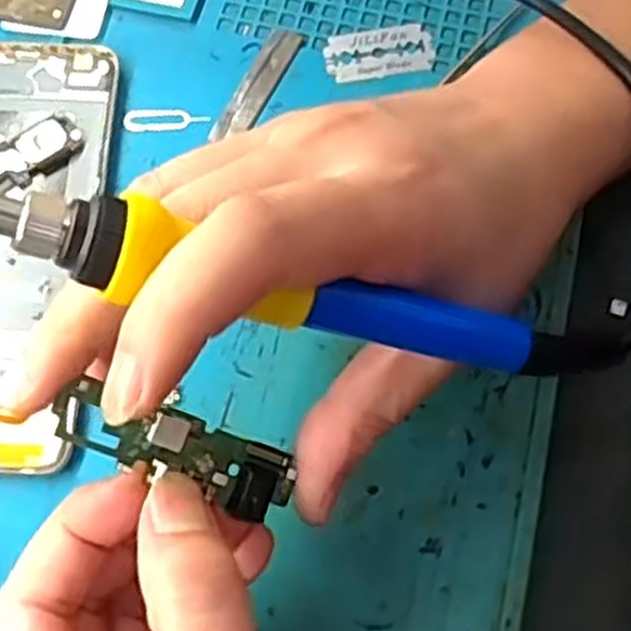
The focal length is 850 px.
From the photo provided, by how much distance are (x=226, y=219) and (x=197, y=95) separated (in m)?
0.172

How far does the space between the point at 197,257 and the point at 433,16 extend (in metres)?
0.208

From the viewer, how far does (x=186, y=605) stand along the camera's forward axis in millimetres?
186

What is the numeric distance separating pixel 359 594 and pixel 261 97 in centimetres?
17.7

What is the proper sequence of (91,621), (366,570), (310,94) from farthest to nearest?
(310,94), (366,570), (91,621)

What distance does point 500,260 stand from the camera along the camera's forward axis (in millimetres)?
224

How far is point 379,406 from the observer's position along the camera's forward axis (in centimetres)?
22.5

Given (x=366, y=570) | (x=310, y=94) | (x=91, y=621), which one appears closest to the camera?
(x=91, y=621)

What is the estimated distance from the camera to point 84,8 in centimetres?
32.7

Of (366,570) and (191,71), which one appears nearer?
(366,570)

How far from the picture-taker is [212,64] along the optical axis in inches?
12.88

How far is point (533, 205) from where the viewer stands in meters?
0.232

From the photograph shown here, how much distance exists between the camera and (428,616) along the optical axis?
0.274 meters

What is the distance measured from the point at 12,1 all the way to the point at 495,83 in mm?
202

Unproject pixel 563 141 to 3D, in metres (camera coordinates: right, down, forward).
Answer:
(0.069, -0.049, 0.240)

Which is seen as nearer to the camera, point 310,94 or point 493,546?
point 493,546

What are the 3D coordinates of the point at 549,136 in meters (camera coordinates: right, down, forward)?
(0.064, -0.050, 0.237)

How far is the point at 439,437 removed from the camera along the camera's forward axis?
0.286m

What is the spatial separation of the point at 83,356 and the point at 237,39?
7.17 inches

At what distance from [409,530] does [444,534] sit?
1.1cm

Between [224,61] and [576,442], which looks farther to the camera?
[224,61]

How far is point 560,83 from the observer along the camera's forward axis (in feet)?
0.812

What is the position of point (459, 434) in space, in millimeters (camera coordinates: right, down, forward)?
(45, 36, 286)
